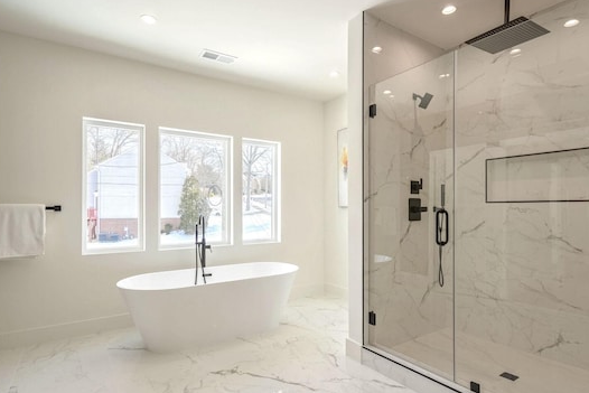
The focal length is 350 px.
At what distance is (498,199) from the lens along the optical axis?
8.66 feet

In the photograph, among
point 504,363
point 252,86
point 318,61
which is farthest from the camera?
point 252,86

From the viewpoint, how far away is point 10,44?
10.4 ft

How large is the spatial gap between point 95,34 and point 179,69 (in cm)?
91

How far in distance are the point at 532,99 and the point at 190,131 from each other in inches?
128

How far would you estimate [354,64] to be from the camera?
9.63 ft

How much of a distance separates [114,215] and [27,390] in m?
1.69

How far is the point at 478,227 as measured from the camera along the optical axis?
8.65 feet

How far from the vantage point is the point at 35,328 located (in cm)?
320

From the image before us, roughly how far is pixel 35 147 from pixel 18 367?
1824mm

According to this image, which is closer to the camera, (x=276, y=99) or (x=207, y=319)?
(x=207, y=319)

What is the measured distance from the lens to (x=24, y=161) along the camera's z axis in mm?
3193

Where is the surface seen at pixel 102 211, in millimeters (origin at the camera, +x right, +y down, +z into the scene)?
(-1925, 150, 3627)

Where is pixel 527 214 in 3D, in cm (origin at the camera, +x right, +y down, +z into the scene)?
(165, 13, 244)

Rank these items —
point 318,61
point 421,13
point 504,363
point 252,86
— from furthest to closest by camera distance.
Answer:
point 252,86 > point 318,61 > point 421,13 > point 504,363

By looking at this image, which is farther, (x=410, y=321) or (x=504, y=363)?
(x=410, y=321)

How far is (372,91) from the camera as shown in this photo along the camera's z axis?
2883 millimetres

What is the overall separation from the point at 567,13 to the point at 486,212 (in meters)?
1.54

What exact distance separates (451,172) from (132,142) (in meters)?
3.12

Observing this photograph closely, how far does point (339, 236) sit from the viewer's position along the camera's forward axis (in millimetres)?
4720

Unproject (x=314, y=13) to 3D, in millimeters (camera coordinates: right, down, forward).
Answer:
(159, -1441, 2842)

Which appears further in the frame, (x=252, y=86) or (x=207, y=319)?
(x=252, y=86)

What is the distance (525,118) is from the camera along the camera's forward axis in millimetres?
2569
